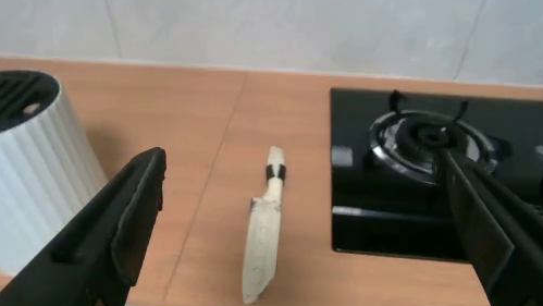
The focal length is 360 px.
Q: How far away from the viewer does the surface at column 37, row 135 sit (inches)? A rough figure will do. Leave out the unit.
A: 14
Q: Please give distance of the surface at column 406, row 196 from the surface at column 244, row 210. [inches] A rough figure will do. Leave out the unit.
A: 10
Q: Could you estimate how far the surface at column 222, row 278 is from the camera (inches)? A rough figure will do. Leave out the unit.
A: 17
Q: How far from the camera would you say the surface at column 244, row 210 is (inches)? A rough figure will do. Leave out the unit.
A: 20
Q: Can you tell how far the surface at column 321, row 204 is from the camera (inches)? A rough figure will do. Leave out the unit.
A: 21
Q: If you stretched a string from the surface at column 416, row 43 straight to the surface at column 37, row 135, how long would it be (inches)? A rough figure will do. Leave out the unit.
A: 29
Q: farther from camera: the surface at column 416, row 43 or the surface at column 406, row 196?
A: surface at column 416, row 43
